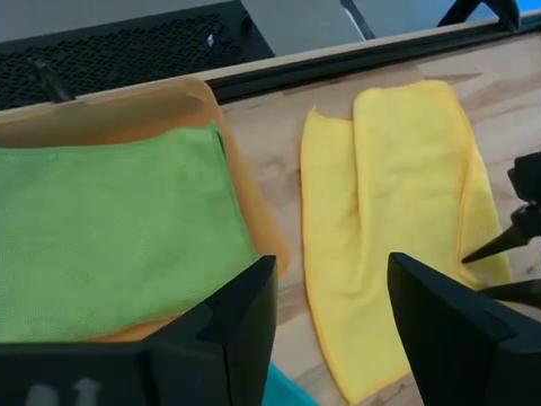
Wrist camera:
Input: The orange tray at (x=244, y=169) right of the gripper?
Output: no
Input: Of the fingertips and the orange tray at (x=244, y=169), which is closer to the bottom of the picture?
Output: the fingertips
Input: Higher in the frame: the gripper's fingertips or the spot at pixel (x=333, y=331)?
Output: the gripper's fingertips
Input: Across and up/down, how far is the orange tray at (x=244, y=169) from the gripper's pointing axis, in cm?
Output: left: 5.7 centimetres; down: 2.2 centimetres
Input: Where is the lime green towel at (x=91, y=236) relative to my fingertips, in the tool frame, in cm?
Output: left: 16.5 centimetres; down: 5.8 centimetres; forward: 15.1 centimetres
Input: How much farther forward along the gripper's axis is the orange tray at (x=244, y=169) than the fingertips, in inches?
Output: 8.3 inches
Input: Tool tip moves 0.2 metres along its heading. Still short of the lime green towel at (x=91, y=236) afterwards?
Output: no
